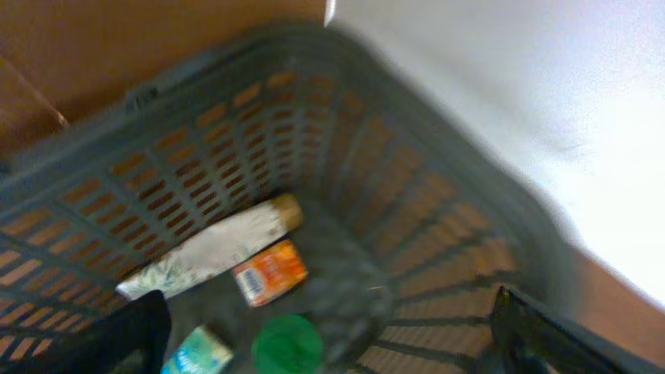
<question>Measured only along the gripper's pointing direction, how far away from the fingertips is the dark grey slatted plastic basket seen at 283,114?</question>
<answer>266 millimetres</answer>
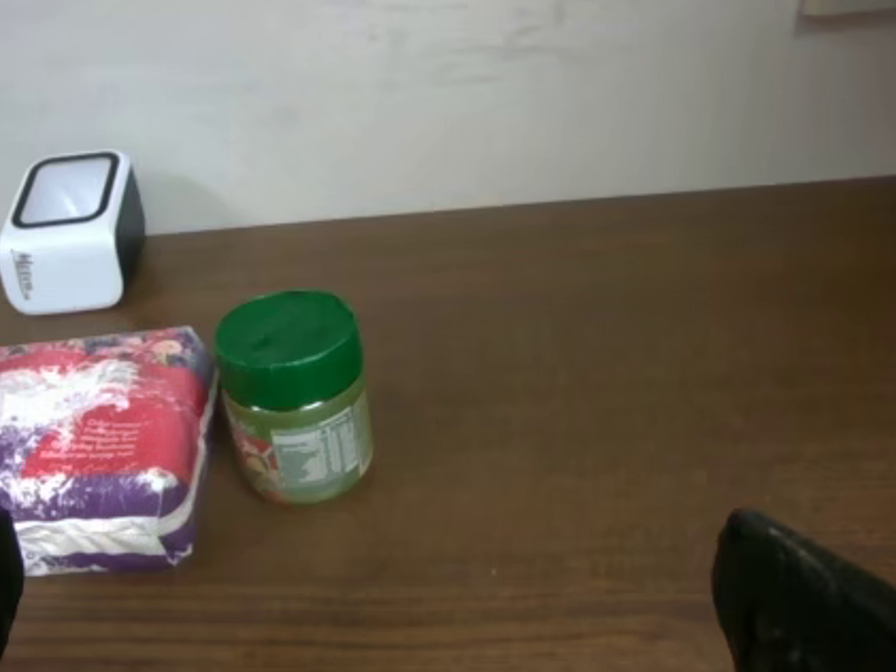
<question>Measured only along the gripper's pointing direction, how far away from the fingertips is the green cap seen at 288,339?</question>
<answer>198 millimetres</answer>
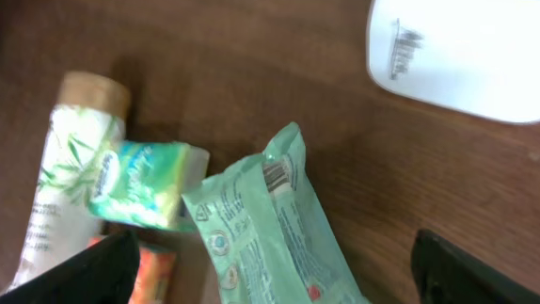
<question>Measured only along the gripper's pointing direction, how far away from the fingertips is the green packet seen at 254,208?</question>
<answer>42 millimetres</answer>
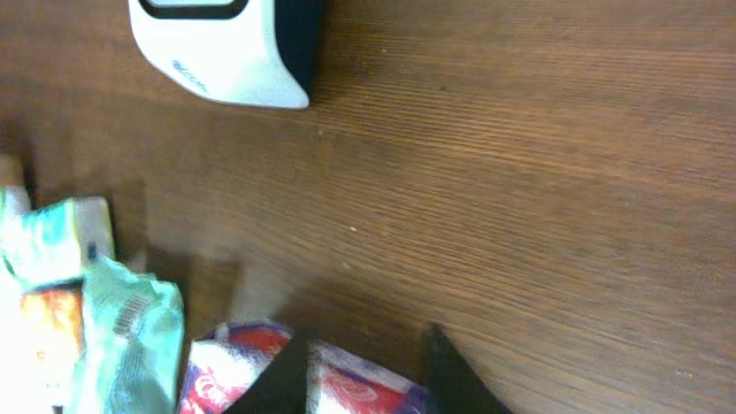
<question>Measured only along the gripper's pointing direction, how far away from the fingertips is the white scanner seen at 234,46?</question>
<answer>118 millimetres</answer>
